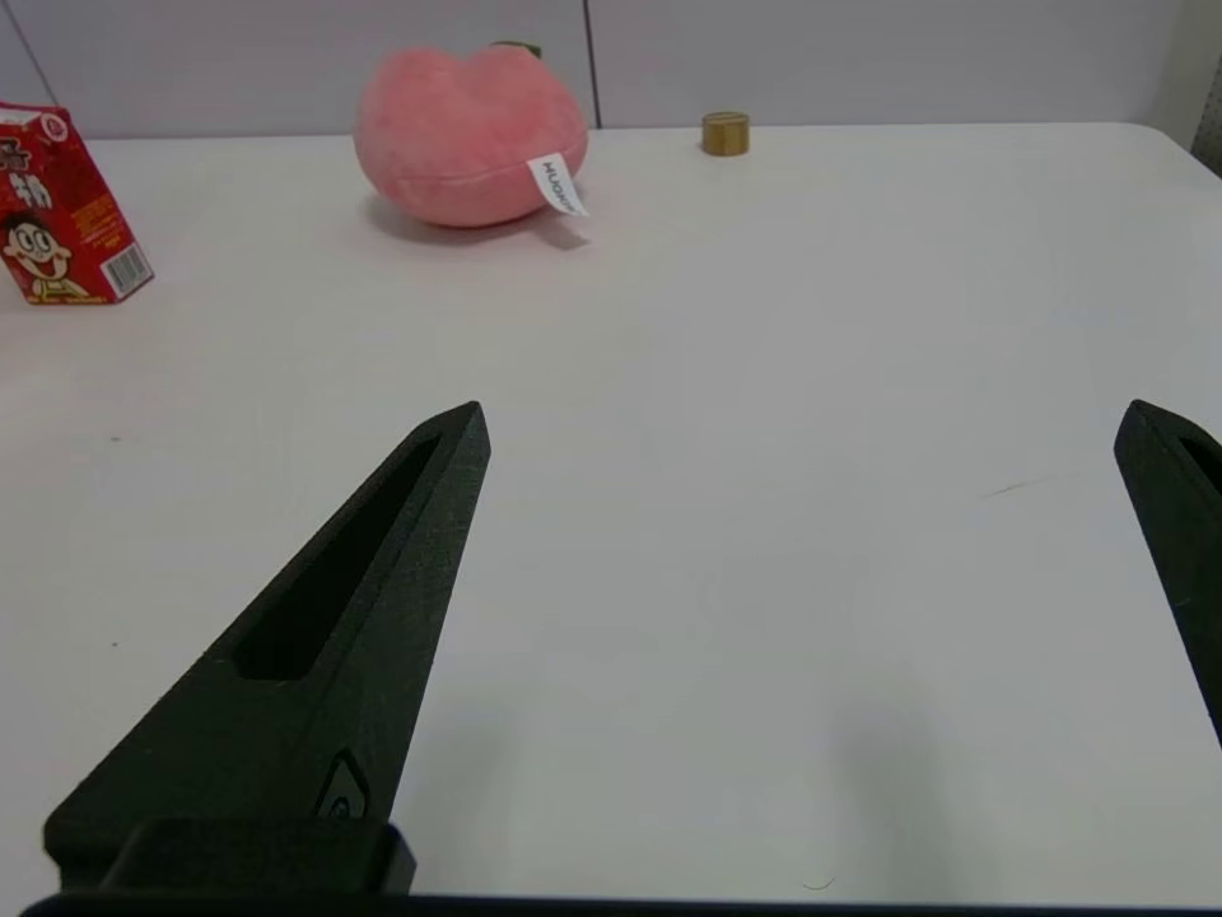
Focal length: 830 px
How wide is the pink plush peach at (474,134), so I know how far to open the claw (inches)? 3.3
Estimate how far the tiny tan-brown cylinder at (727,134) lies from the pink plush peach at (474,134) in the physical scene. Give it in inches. 7.5
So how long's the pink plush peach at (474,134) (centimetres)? 12.0
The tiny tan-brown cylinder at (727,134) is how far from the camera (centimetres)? 54.0
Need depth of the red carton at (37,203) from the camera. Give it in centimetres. 37.3
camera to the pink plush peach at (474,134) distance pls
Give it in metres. 0.408
